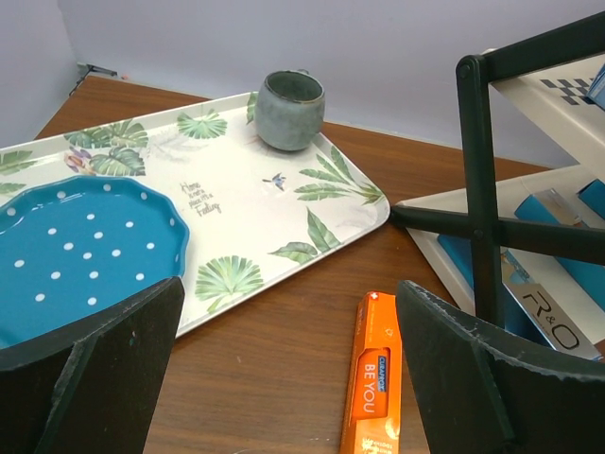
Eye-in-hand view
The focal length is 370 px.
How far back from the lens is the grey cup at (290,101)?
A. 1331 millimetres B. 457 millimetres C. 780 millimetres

B. 457 millimetres

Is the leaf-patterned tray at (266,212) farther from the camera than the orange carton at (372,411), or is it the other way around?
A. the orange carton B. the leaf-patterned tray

B. the leaf-patterned tray

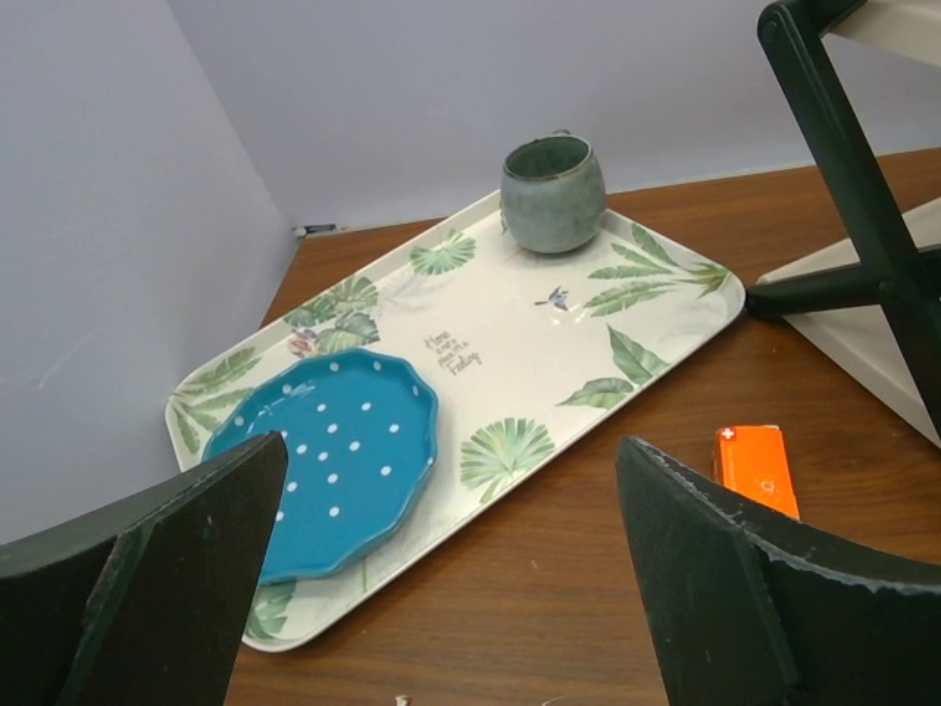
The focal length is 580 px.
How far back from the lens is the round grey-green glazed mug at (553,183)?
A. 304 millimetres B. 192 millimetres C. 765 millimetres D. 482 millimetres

D. 482 millimetres

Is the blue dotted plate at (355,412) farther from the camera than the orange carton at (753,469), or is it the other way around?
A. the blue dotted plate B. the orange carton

A. the blue dotted plate

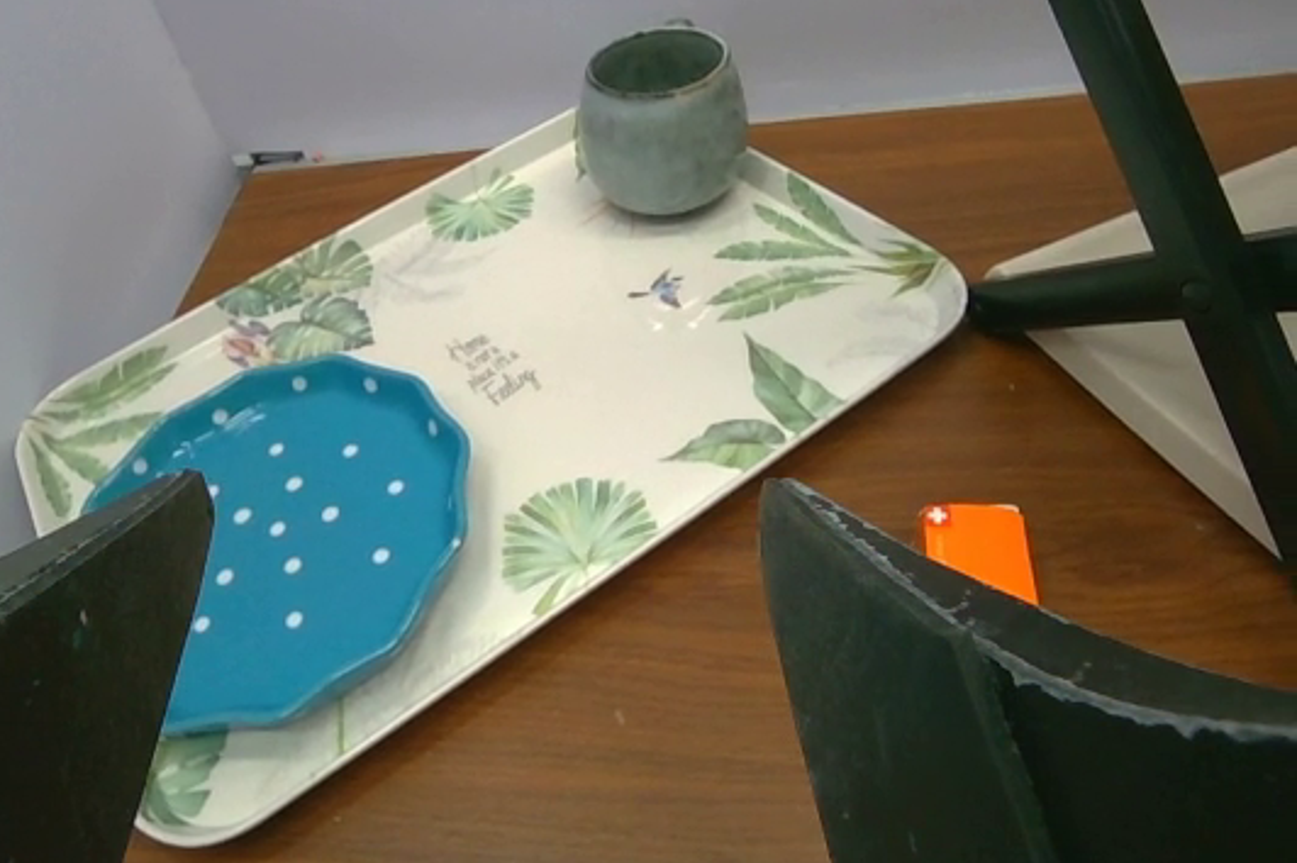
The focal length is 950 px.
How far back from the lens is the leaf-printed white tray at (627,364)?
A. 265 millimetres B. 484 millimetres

B. 484 millimetres

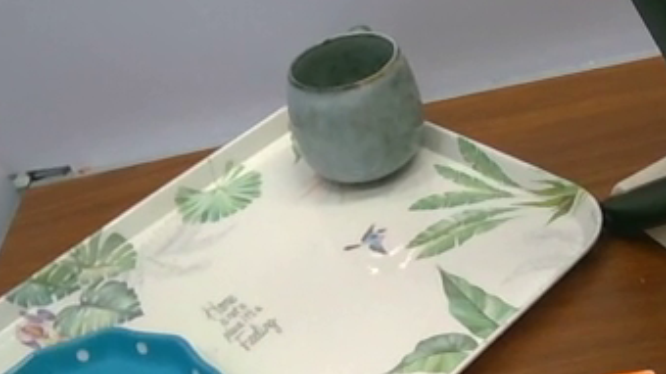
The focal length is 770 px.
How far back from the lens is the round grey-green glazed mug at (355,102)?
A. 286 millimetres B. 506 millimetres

B. 506 millimetres

